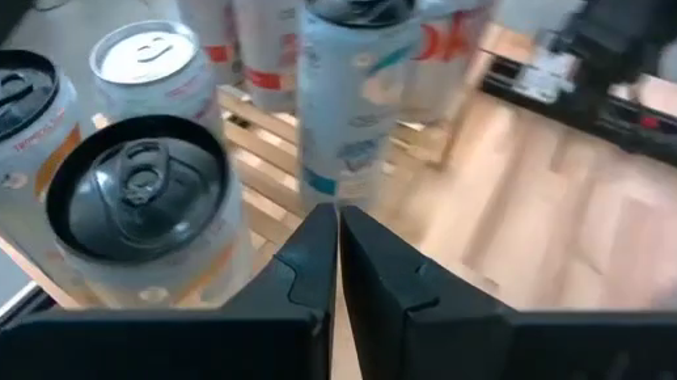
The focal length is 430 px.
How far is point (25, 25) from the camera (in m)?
2.278
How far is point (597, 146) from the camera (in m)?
0.555
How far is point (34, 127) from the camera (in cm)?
14.5
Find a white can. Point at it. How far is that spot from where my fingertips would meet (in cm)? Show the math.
Where the fingertips would meet: pixel (337, 222), depth ≈ 11.0 cm
White can: pixel (153, 72), depth ≈ 21.3 cm
Ahead = object depth − fingertip depth = 21.3 − 11.0 = 10.3 cm
Right of the fingertips ≈ -8.3 cm
Down from the fingertips ≈ -5.7 cm
Straight-line distance = √(ahead² + right² + down²) = √(10.3² + (-8.3)² + (-5.7)²) = 14.4 cm
